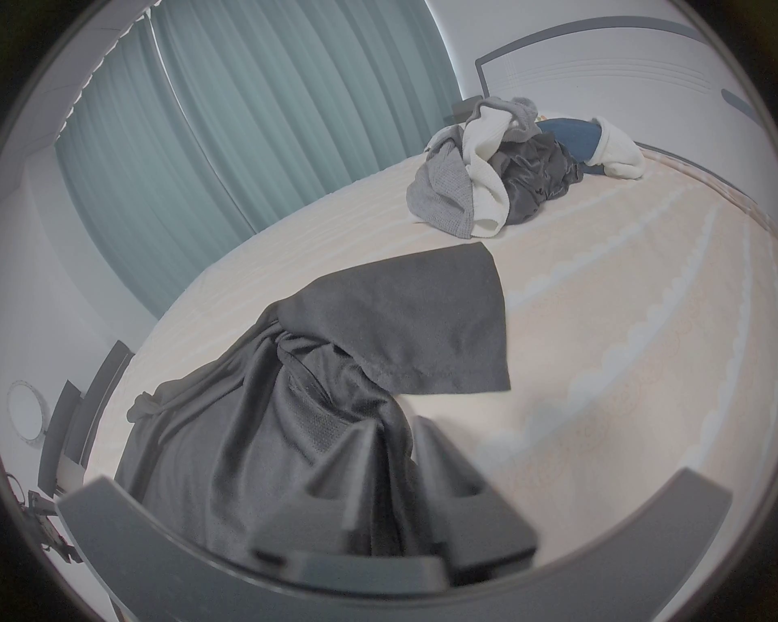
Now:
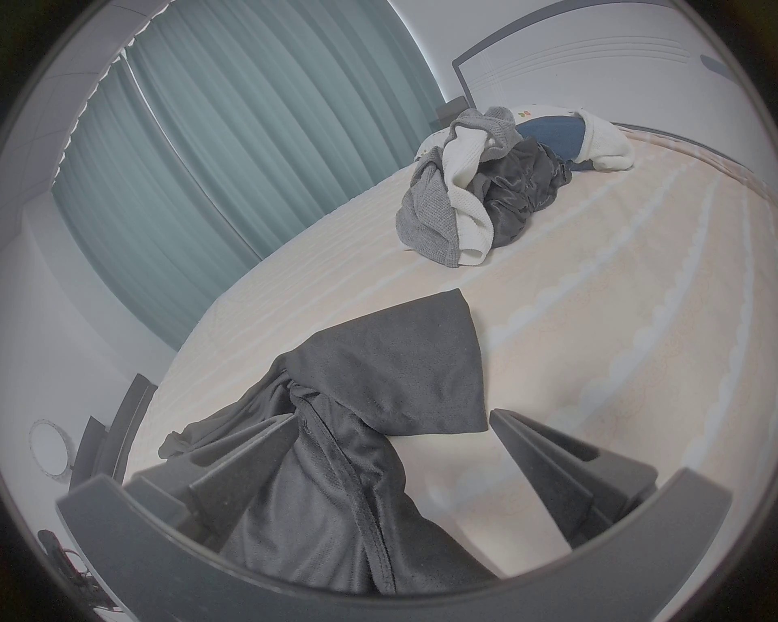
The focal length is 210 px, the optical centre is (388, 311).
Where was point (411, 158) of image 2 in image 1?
[421, 149]
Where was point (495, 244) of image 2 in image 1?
[509, 220]
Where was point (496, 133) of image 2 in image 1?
[520, 116]
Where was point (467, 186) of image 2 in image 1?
[487, 160]
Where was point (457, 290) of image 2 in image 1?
[481, 244]
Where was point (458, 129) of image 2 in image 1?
[483, 109]
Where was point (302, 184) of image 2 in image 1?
[307, 161]
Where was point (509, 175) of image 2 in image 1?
[528, 158]
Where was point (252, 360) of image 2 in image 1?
[237, 321]
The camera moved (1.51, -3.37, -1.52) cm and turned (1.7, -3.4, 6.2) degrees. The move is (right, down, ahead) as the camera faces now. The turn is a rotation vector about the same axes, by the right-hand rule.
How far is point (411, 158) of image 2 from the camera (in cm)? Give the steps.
Same point in image 1: (421, 149)
Lens distortion: too large to triangulate
Depth ≈ 126.5 cm
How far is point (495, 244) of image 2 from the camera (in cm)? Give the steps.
Same point in image 1: (509, 220)
Lens distortion: too large to triangulate
Depth ≈ 21.1 cm
